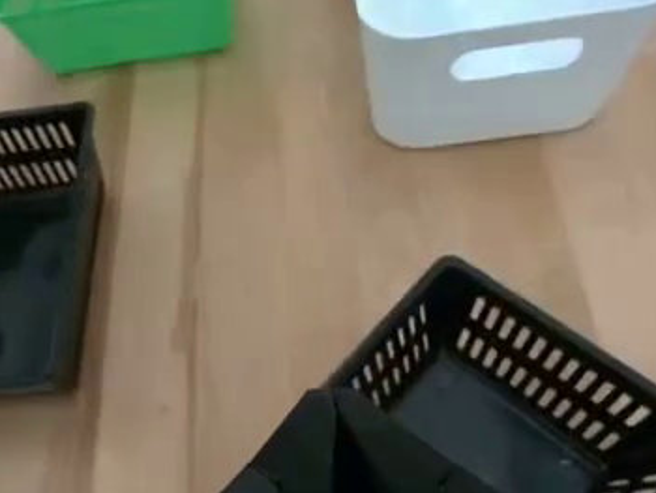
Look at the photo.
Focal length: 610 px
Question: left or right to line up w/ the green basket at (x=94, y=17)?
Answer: left

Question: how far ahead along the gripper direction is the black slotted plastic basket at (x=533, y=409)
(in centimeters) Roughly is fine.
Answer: 13 cm forward.

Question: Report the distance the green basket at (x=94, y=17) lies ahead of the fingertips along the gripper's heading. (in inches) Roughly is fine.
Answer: I'd say 12 in.

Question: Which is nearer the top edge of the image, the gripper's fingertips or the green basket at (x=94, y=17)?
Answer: The green basket at (x=94, y=17) is nearer the top of the image than the gripper's fingertips.

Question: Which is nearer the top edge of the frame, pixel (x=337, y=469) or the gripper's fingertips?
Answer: The gripper's fingertips are nearer the top of the frame than pixel (x=337, y=469).

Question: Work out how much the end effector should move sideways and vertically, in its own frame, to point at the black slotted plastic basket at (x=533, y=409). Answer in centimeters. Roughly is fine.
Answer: Move 10 cm to the right and 7 cm down.

